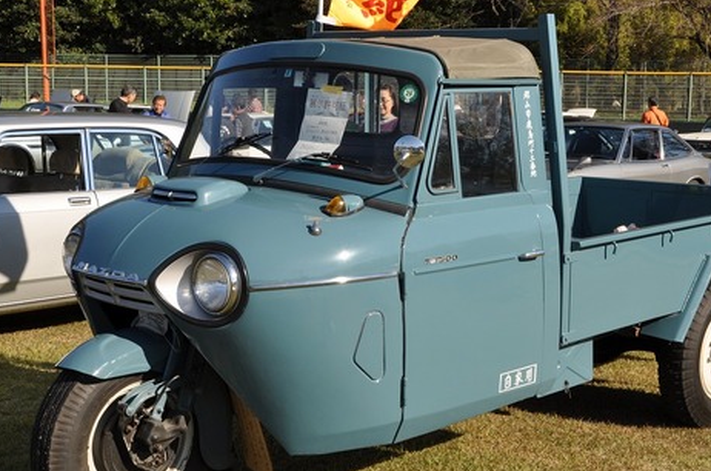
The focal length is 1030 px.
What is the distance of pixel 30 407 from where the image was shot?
6.24 m

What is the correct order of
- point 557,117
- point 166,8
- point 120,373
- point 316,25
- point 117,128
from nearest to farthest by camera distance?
point 120,373, point 557,117, point 316,25, point 117,128, point 166,8

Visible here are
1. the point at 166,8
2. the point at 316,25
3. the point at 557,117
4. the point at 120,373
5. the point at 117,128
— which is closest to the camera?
the point at 120,373

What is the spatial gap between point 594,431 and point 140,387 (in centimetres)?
278

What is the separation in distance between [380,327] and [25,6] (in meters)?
47.7

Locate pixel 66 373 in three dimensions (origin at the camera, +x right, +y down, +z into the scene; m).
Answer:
(-1.16, 0.55, 4.21)

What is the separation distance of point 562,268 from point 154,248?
194cm

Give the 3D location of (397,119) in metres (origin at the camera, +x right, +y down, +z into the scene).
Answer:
(0.19, -0.52, 4.63)

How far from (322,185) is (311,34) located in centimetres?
177

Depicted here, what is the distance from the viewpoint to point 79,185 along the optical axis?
27.1 feet

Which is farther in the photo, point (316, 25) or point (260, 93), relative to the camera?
point (316, 25)

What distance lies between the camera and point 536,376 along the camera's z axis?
4.88 metres

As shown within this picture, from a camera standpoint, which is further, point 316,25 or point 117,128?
point 117,128

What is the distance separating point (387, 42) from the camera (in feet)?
16.1

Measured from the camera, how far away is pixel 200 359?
4.35m

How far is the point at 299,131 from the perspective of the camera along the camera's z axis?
4.89 m

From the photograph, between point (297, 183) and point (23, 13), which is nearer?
point (297, 183)

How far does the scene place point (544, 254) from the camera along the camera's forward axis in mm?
4804

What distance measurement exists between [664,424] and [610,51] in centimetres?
3421

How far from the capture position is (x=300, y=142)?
15.9ft

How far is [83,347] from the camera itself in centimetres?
425

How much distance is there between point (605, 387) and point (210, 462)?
3214mm

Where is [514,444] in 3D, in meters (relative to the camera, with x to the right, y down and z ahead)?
(0.87, 1.13, 5.57)
